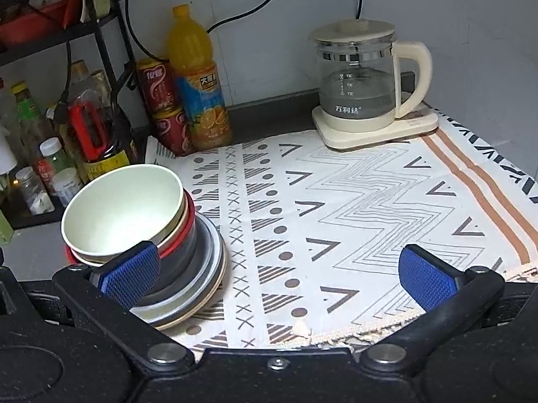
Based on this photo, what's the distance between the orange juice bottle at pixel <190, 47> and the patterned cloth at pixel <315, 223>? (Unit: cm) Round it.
About 38 cm apart.

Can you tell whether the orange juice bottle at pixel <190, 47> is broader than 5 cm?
yes

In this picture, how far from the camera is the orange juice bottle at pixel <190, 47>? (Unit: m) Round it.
Roughly 0.63 m.

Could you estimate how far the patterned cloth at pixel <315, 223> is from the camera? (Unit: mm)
516 mm or so.

